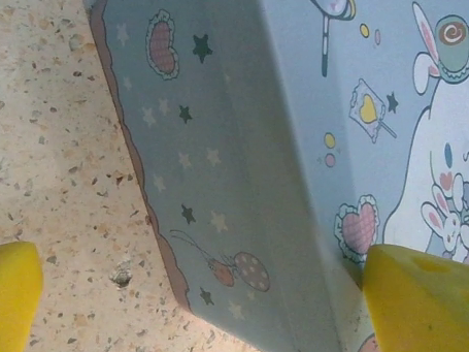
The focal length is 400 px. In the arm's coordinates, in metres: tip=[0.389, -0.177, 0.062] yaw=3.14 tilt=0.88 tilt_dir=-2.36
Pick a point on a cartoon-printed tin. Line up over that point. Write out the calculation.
Cartoon-printed tin: at (312, 65)
Spot straight below the gripper: (101, 233)
Gap right in the picture: about 0.010 m
Gap up in the picture: about 0.044 m
Picture right, in the arm's axes = (cos(yaw), sin(yaw)) = (cos(3.14), sin(3.14)) = (-1.000, 0.002)
Picture up, in the arm's axes = (-sin(yaw), cos(yaw)) = (-0.002, -1.000)
Move = gap right * picture right + gap up * picture up = 0.010 * (-1.000, 0.002) + 0.044 * (-0.002, -1.000) = (-0.010, -0.044) m
New position = tip + move = (0.389, -0.177) + (-0.010, -0.044) = (0.379, -0.221) m
Length of the move = sqrt((-0.010)^2 + (-0.044)^2) = 0.045 m
Lined up to begin with (within 0.02 m)? 0.045 >= 0.02, so no
